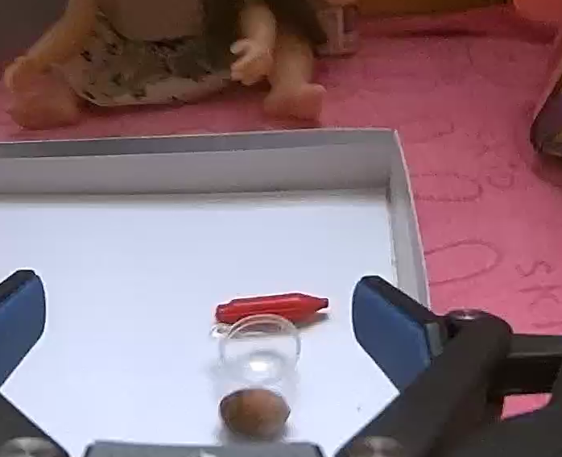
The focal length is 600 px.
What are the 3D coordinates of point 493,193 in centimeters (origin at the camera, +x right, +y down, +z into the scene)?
(10.8, -1.5, 29.0)

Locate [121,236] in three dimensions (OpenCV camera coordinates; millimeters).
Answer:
(-78, 5, 290)

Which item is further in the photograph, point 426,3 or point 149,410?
point 426,3

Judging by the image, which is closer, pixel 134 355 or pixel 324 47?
pixel 134 355

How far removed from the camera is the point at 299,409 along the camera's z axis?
0.215 m

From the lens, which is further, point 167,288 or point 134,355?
point 167,288

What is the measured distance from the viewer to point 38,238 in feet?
0.965

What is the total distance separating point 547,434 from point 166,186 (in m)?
0.265

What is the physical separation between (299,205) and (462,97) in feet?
0.456

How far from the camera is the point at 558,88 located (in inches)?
10.68

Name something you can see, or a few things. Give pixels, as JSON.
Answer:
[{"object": "clear dome", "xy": [260, 348]}]

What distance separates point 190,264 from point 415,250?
0.342 feet

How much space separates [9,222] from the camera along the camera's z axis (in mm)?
305

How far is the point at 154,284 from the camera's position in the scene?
267mm

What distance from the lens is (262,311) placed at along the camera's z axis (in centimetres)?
24.2

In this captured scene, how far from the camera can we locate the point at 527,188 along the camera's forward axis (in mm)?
290

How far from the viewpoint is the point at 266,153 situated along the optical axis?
0.962 ft

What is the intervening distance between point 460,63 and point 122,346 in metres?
0.288
